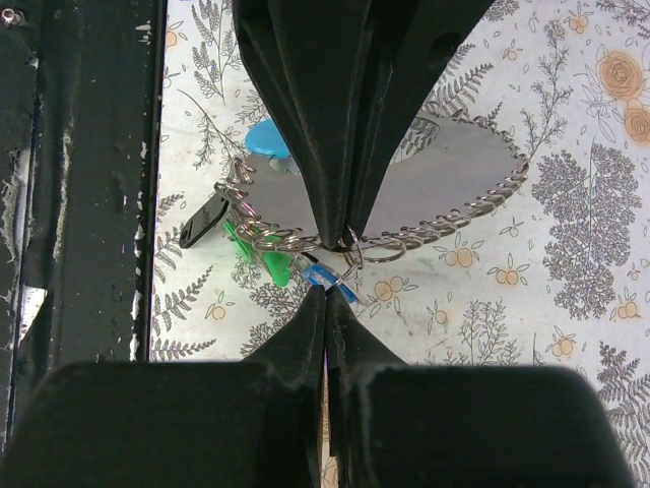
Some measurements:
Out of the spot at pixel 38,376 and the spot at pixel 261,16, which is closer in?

The spot at pixel 261,16

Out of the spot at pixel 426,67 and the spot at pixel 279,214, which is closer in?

The spot at pixel 426,67

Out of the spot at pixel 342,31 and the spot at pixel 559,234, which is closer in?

The spot at pixel 342,31

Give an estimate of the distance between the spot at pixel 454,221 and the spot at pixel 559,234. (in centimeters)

14.6 cm

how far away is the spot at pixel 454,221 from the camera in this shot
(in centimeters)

17.6 cm

